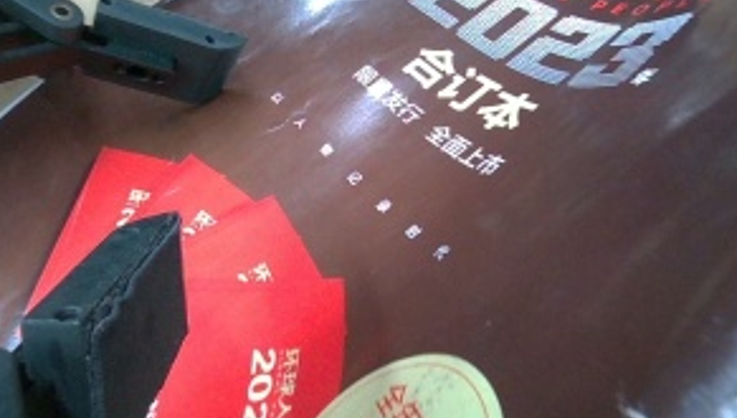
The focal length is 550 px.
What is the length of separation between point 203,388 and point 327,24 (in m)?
0.115

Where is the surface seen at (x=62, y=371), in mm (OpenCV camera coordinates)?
(-36, 19, 62)

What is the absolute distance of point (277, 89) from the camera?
166mm

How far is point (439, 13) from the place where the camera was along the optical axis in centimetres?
16.7

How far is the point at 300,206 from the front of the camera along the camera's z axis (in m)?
0.146

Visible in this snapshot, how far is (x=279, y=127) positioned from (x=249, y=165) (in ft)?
0.047

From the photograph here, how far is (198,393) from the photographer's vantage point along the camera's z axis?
4.91 inches

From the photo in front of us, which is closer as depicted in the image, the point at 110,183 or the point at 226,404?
the point at 226,404

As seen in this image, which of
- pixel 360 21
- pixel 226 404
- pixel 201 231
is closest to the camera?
pixel 226 404

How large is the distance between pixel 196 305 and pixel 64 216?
0.060m

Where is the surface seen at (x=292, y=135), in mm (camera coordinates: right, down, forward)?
(-22, -21, 158)

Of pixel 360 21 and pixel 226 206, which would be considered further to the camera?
pixel 360 21

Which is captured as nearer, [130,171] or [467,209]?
[467,209]

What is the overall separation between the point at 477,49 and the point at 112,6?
0.324 ft

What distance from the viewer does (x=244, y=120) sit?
0.537 feet

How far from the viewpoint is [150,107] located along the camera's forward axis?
0.569 ft

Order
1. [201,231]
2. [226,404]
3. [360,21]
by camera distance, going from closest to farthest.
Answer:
[226,404], [201,231], [360,21]

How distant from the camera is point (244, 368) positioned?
0.127 meters

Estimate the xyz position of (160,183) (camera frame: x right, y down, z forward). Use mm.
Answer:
(-63, -8, 161)

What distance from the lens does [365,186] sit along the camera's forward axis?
144 mm

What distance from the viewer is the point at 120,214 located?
0.520 ft

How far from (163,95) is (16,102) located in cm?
7.5

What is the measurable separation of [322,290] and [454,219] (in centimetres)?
3.6
